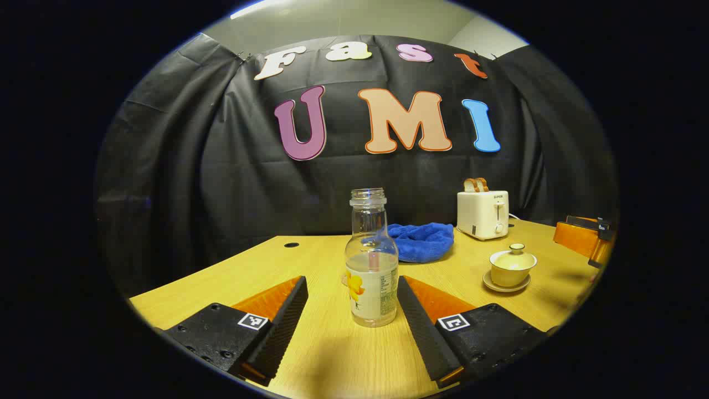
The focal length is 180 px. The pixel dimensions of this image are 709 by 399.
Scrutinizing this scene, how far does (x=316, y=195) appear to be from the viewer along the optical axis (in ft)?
2.149

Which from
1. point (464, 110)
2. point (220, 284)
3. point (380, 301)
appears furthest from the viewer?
point (464, 110)

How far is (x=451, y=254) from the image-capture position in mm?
382

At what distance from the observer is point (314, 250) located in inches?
20.13

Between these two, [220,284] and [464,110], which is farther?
[464,110]

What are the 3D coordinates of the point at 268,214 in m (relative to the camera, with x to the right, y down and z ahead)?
(-0.351, 0.047, 0.663)

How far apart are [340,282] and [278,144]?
61.1 cm

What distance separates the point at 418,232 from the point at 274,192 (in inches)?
21.59

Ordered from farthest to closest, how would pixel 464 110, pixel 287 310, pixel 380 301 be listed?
1. pixel 464 110
2. pixel 380 301
3. pixel 287 310

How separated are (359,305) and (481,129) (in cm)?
85.3

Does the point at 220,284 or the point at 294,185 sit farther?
the point at 294,185

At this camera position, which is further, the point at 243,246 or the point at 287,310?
the point at 243,246

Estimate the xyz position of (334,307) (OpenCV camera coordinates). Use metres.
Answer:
(-0.030, 0.175, 0.223)

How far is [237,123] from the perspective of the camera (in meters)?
0.592

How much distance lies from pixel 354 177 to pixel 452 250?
1.406ft

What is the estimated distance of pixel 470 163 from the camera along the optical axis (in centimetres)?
60.3

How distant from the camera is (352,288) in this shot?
16.9 cm

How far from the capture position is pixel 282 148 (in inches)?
24.83

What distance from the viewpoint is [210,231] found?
56.7 cm

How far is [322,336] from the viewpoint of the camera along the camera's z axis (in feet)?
0.512

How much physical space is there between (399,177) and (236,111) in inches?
31.87

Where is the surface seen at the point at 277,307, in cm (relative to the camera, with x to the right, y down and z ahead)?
(-5.2, 7.8, 9.2)

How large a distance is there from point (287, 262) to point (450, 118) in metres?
0.829
